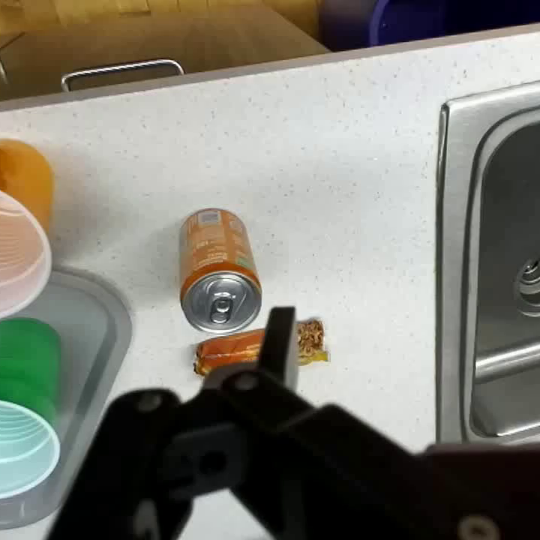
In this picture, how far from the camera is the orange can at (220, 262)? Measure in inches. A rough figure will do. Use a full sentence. The estimated depth of the orange can at (220, 262) from the camera is 15 inches.
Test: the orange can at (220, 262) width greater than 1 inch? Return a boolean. true
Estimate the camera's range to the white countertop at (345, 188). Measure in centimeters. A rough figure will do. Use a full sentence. The range from the camera to the white countertop at (345, 188) is 48 centimeters.
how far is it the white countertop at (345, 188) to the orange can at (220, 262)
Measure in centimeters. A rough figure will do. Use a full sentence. Taking depth into account, the white countertop at (345, 188) and the orange can at (220, 262) are 15 centimeters apart.
